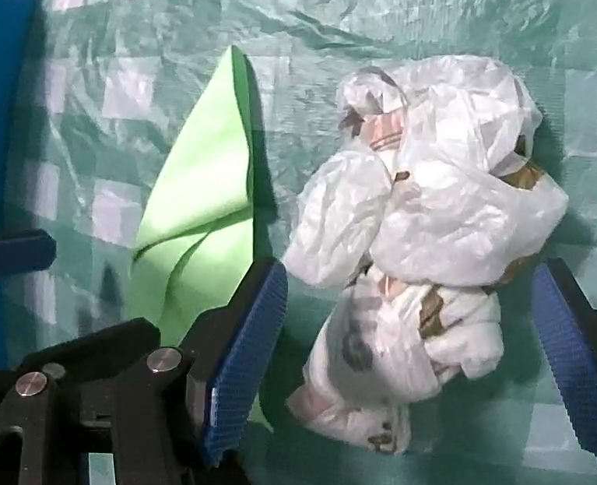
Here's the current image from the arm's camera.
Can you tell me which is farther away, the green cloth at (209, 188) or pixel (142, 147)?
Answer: pixel (142, 147)
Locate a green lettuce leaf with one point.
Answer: This photo doesn't show any green lettuce leaf.
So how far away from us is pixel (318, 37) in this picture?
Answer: 17.4 centimetres
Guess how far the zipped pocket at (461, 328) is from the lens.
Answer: I don't see any zipped pocket in this image.
